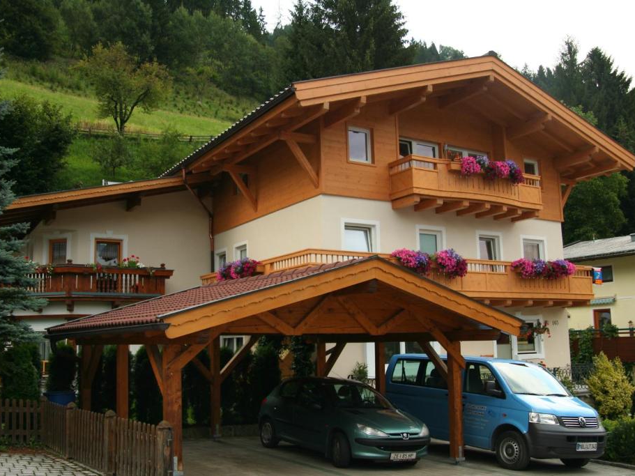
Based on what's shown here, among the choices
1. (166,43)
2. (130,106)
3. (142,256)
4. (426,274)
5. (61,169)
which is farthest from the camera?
(166,43)

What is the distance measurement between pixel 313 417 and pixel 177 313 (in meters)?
5.01

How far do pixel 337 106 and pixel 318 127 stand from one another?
2.72ft

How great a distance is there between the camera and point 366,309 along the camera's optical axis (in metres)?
13.7

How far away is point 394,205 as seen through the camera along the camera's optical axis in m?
22.5

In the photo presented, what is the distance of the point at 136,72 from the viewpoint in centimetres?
5102

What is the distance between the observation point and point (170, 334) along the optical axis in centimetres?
994

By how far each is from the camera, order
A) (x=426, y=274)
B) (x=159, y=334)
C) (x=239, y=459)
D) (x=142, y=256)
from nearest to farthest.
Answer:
(x=159, y=334)
(x=239, y=459)
(x=426, y=274)
(x=142, y=256)

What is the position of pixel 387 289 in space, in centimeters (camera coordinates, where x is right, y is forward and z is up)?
(126, 1297, -94)

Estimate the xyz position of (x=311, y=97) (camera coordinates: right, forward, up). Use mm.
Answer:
(-152, 19345, 3798)

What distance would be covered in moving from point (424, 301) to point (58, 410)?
7351 millimetres

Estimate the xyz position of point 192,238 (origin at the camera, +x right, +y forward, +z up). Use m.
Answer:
(-4.76, 27.00, -0.03)

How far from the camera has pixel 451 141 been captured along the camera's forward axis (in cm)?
2493

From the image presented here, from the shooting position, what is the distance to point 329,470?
1280cm

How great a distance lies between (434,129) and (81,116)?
40.0m

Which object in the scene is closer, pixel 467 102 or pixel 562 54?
pixel 467 102

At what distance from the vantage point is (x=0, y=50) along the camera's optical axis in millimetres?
17077

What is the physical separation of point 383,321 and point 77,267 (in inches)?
462

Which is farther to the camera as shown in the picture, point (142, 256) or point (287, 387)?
point (142, 256)

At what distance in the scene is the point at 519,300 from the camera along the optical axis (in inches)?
950

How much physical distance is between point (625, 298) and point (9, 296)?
1309 inches

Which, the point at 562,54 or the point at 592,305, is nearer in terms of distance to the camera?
the point at 592,305

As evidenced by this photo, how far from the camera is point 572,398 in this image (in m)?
14.3
